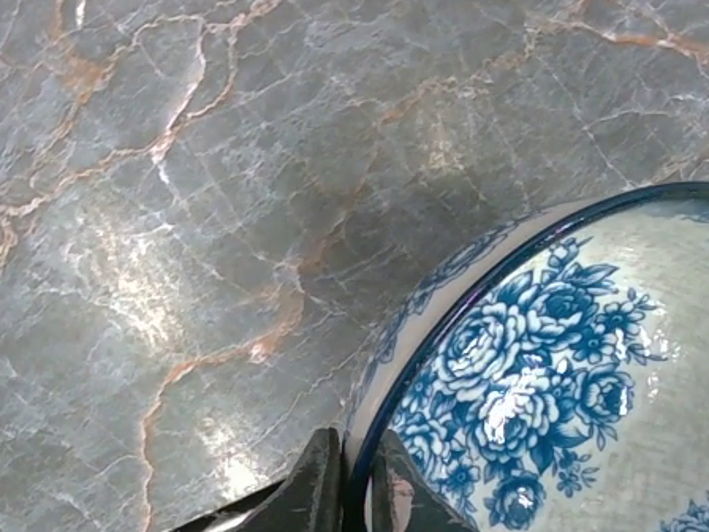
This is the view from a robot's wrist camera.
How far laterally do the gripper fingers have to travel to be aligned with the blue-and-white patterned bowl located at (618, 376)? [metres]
0.069 m right

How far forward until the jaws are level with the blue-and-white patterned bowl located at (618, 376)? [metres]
0.031 m

